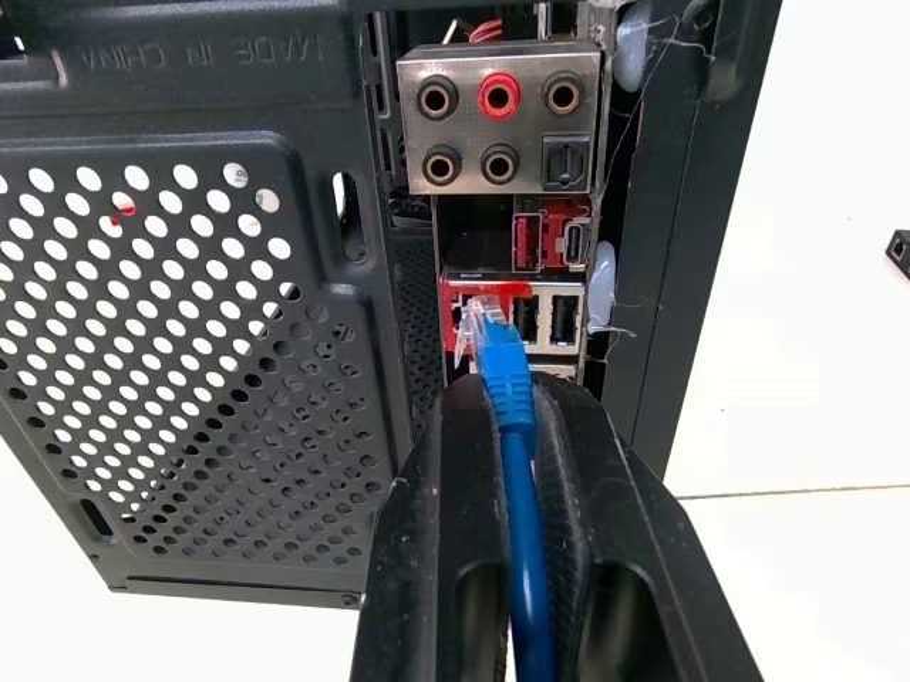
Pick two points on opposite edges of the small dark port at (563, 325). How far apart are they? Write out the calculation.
Real size ≈ 1.2 cm
Edges: (562, 345), (565, 296)
Size in the image = √((565 - 562)² + (345 - 296)²) = 49 px
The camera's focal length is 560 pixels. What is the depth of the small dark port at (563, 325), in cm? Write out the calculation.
Distance from the camera = focal length · real size / size in the image = 560 · 1.2 / 49 = 13.7 cm
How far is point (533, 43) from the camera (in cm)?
10.5
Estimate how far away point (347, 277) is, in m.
0.12
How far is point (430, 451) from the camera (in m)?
0.07
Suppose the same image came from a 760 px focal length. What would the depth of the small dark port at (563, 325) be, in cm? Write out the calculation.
Distance from the camera = focal length · real size / size in the image = 760 · 1.2 / 49 = 18.6 cm
